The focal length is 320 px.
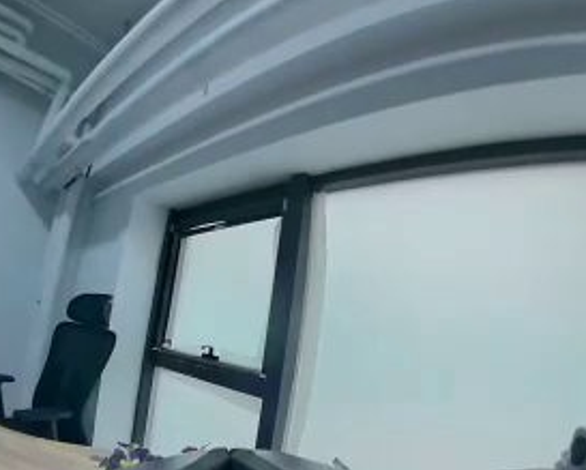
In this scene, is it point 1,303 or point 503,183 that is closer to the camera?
point 503,183

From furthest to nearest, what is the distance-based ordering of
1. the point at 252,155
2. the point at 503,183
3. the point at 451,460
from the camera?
the point at 252,155
the point at 503,183
the point at 451,460

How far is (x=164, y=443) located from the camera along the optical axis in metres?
1.408

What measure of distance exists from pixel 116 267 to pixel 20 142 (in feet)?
4.893

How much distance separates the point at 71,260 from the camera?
188.2cm

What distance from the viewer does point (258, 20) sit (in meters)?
0.935

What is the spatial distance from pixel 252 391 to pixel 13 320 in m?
1.934

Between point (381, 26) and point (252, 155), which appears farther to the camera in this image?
point (252, 155)

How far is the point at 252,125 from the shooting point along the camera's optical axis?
132.4 cm

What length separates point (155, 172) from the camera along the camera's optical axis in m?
1.648

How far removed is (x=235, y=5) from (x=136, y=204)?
115.2cm

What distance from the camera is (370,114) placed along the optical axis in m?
1.028

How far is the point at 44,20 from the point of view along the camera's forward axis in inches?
71.08

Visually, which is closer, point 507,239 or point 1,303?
point 507,239

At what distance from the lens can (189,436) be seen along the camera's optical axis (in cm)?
133.8

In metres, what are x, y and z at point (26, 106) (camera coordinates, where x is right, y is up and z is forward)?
(-2.011, 1.133, 2.006)

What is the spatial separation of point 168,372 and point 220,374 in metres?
0.436

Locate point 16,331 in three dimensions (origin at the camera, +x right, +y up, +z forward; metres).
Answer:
(-1.997, -0.642, 1.738)

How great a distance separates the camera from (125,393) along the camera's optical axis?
1.455m

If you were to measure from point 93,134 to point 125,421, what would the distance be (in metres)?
1.597

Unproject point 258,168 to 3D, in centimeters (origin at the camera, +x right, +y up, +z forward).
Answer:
(-14.1, 28.6, 139.5)

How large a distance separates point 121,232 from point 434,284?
156.4 cm

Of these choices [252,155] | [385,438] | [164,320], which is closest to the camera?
[385,438]
